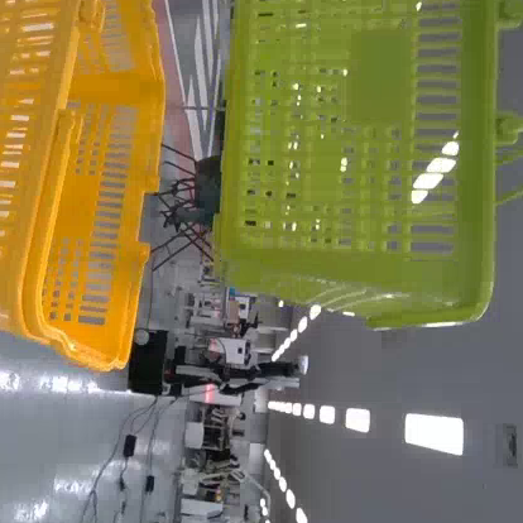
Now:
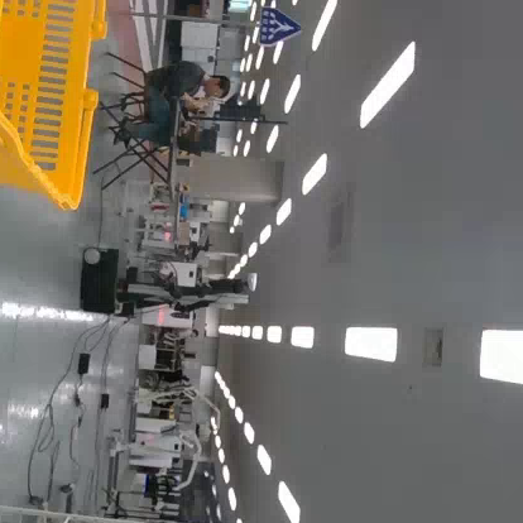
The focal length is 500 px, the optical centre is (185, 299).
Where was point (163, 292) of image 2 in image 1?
[211, 374]
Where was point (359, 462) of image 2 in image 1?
out of view
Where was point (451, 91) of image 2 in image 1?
[506, 174]
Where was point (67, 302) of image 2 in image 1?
[115, 382]
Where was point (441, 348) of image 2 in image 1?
[515, 443]
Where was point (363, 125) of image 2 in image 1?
[414, 206]
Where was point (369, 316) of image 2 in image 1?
[430, 402]
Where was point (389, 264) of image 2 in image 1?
[450, 348]
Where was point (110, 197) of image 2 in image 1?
[160, 278]
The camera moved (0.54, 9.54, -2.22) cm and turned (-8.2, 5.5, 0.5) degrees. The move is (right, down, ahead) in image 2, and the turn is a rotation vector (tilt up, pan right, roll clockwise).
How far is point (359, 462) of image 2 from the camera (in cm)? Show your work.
Same point in image 1: out of view, so can't triangulate
Depth: about 457.2 cm
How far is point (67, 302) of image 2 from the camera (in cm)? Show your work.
Same point in image 1: (115, 382)
Lens distortion: small
With the camera's turn undone = (115, 382) rotated by (8.2, -5.5, -0.5) degrees = (67, 311)
Shift in y = 311 - 302 = 9 px, too small to triangulate
Depth: about 414.9 cm
